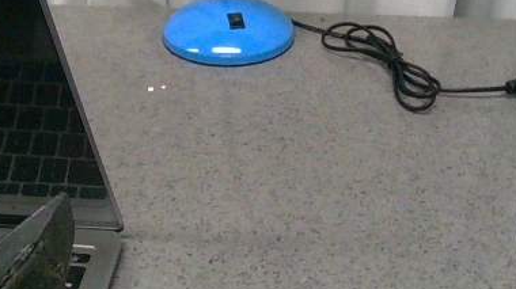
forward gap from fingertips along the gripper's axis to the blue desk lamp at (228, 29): 42.2cm.
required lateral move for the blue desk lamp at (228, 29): Left.
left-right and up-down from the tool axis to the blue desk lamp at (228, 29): 2.2cm to the left, then 15.2cm down.
